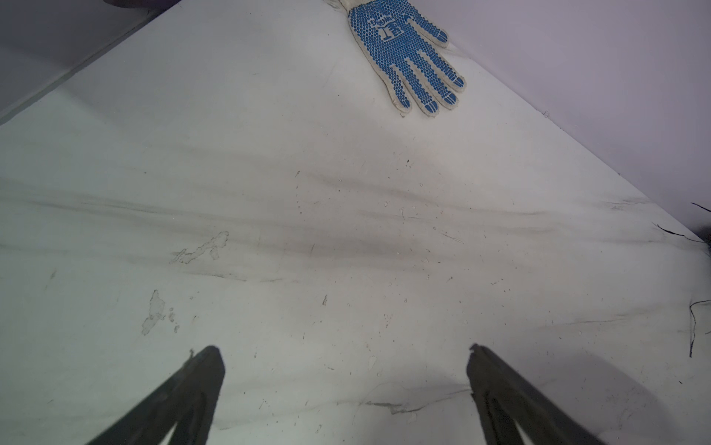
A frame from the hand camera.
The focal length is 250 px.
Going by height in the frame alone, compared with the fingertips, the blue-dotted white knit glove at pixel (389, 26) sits higher.
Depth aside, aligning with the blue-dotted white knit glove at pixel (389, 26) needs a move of 5.4 cm right and 15.3 cm up.
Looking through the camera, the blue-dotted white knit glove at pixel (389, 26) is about 34.2 cm away.
